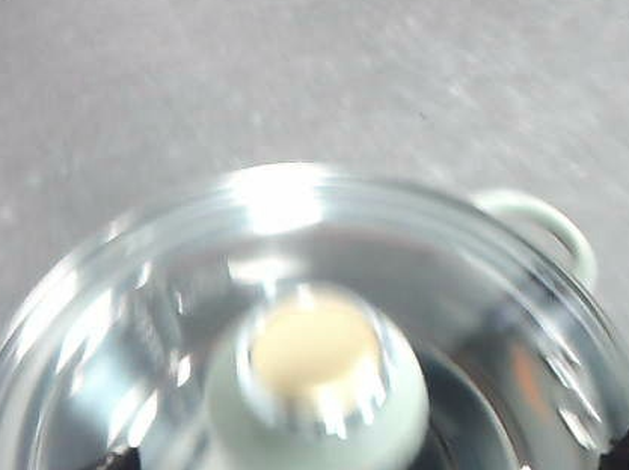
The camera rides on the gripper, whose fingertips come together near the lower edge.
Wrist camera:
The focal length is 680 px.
How much more forward travel do the fingers need to be level with the lid near (367, 395)?
A. 28.4 cm
B. 54.6 cm
C. 7.7 cm
D. 14.8 cm
=> C
